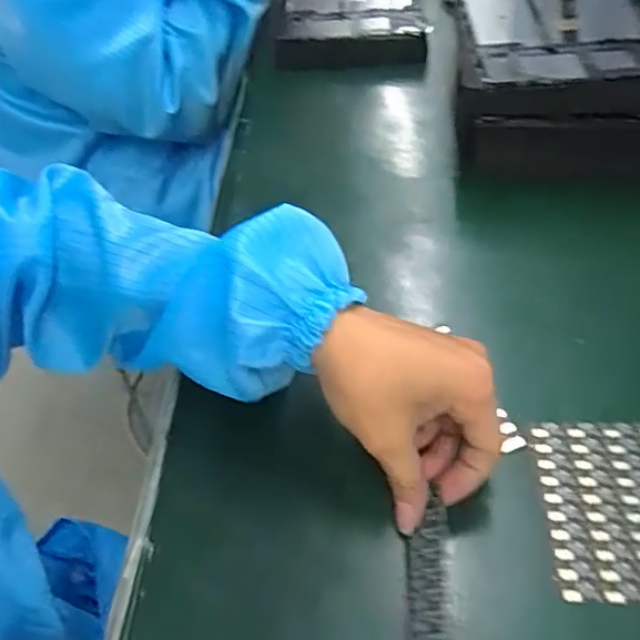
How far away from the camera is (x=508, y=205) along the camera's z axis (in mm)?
505

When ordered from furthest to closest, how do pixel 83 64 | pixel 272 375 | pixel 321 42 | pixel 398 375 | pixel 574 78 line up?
1. pixel 321 42
2. pixel 83 64
3. pixel 574 78
4. pixel 272 375
5. pixel 398 375

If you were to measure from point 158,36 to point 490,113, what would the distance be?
31.4cm

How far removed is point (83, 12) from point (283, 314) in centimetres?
39.4

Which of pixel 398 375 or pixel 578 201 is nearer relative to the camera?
pixel 398 375

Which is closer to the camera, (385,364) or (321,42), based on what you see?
(385,364)

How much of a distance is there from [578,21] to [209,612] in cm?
50.9

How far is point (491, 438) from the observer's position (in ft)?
1.004

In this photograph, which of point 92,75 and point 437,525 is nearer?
point 437,525

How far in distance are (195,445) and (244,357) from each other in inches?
4.22

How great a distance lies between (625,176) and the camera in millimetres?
485

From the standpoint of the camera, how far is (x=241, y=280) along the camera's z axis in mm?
307

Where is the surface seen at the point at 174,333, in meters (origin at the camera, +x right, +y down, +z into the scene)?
(-0.076, 0.007, 0.337)

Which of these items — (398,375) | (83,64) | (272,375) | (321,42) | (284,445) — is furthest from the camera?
(321,42)

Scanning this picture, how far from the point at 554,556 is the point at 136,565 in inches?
8.38

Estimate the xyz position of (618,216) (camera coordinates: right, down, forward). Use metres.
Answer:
(0.221, -0.076, 0.479)

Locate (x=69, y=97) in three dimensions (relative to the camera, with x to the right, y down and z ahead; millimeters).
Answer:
(-240, -213, 622)

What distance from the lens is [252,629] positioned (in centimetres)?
31.0

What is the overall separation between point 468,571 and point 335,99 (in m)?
0.456

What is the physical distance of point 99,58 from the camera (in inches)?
22.56

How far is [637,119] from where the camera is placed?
1.544 feet

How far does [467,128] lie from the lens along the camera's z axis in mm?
492

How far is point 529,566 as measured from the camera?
32.0cm
